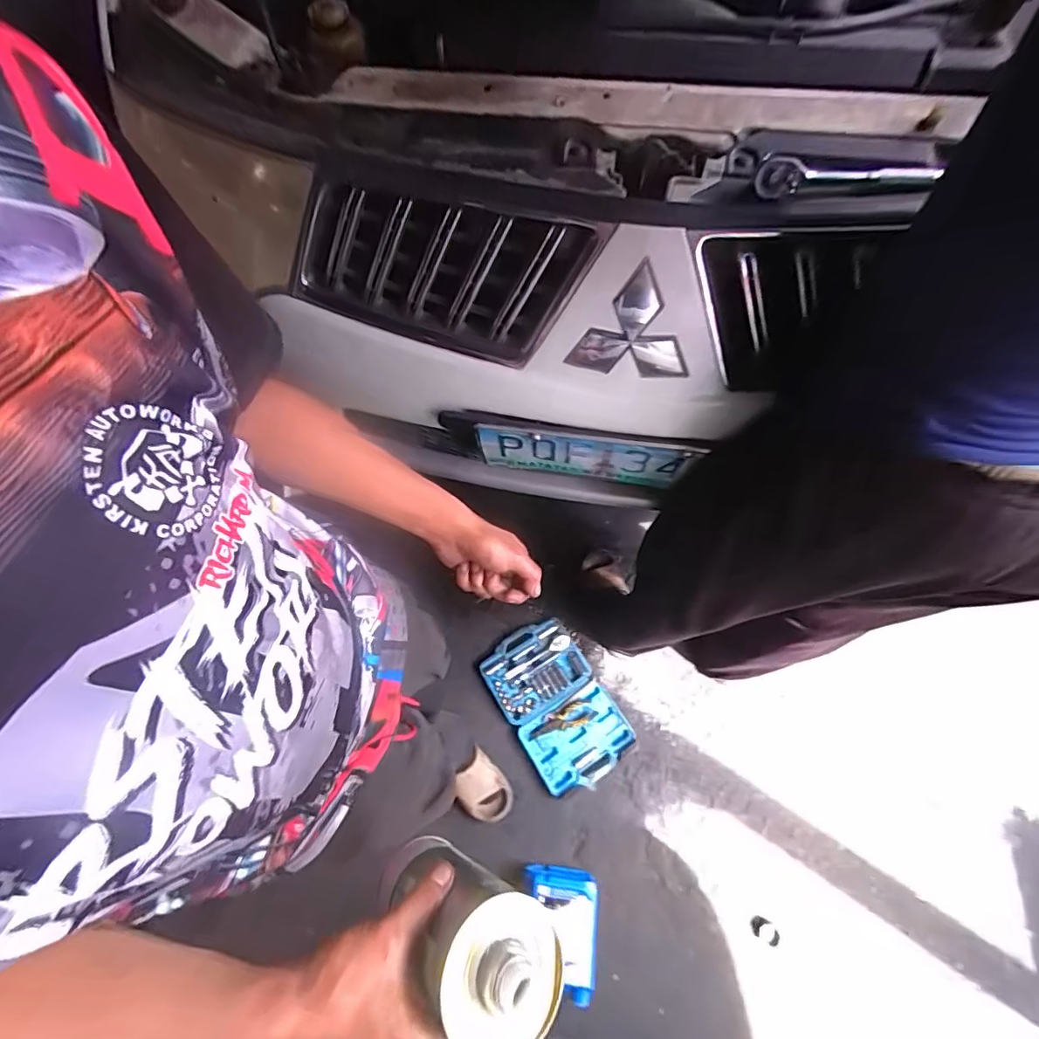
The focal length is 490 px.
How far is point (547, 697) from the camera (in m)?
1.198
